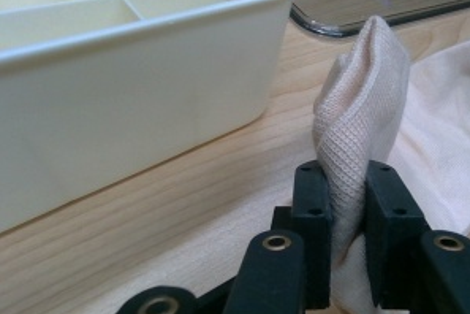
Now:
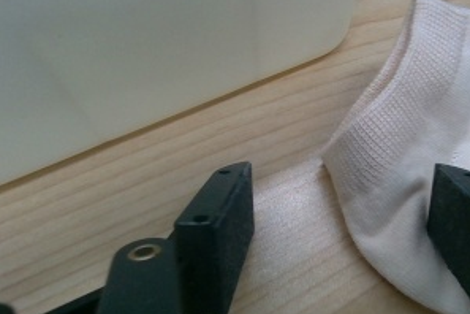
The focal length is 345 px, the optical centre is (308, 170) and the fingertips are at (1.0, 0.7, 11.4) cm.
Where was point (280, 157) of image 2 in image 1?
[217, 206]
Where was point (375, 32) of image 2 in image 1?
[290, 101]
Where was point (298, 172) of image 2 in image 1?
[231, 217]
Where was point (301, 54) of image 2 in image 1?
[231, 124]
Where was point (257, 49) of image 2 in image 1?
[196, 121]
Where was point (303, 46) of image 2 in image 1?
[232, 118]
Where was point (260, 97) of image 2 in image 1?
[198, 158]
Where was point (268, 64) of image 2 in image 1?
[205, 131]
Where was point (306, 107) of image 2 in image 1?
[236, 164]
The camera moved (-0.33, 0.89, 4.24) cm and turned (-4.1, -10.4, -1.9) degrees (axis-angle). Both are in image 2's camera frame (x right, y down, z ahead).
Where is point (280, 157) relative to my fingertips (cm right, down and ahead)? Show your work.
In image 1: (217, 206)
Lens distortion: small
Without the rotation = (217, 206) rotated by (4.1, 10.4, 1.9) degrees = (281, 179)
Disparity in y = 179 − 157 = 22 px
Pixels from centre = 179 − 170 = 9 px
Depth = (focal length × move down − pixels from centre × move ahead) / disparity = (345 × 0.89 − 9 × 4.24) / 22 = (307.05 − 38.16) / 22 = 268.89 / 22 = 12.2 cm
Right of the camera = (x − centre x) × depth / focal length = (280 − 308) × 12.2 / 345 = -1.0 cm
Down from the camera = (y − centre y) × depth / focal length = (157 − 170) × 12.2 / 345 = -0.5 cm
Offset = (right, down, depth) − fingertips = (-1.0, -0.5, 12.2) − (1.0, 0.7, 11.4) = (-2.0, -1.2, 0.8) cm
Between the fingers? maybe
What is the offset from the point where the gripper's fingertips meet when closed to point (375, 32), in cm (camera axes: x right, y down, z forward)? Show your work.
In image 1: (290, 101)
Lens distortion: small
Without the rotation = (290, 101) rotated by (4.1, 10.4, 1.9) degrees = (356, 75)
Disparity in y = 75 − 32 = 43 px
Pixels from centre = 75 − 170 = -95 px
Depth = (focal length × move down − pixels from centre × move ahead) / disparity = (345 × 0.89 − (-95) × 4.24) / 43 = (307.05 − (-402.8)) / 43 = 709.85 / 43 = 16.5 cm
Right of the camera = (x − centre x) × depth / focal length = (375 − 308) × 16.5 / 345 = 3.2 cm
Down from the camera = (y − centre y) × depth / focal length = (32 − 170) × 16.5 / 345 = -6.6 cm
Offset = (right, down, depth) − fingertips = (3.2, -6.6, 16.5) − (1.0, 0.7, 11.4) = (2.2, -7.3, 5.1) cm
Between the fingers? no
